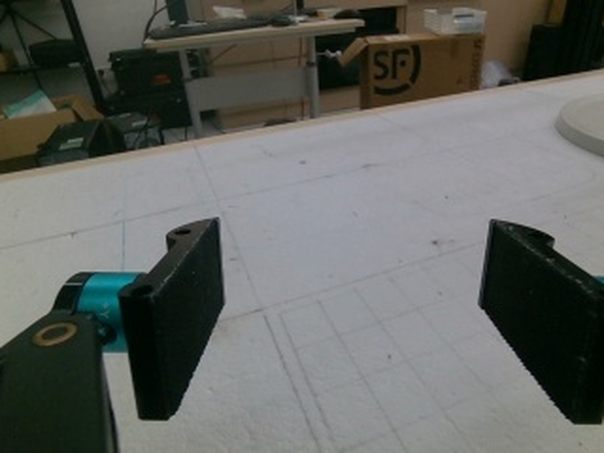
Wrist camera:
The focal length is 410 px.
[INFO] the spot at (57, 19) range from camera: 2.55 metres
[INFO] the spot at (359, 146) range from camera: 0.37 metres
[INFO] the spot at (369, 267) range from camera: 0.22 metres
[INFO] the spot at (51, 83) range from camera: 2.57 metres
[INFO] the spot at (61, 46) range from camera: 2.41 metres
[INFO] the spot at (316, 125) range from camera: 0.44 metres
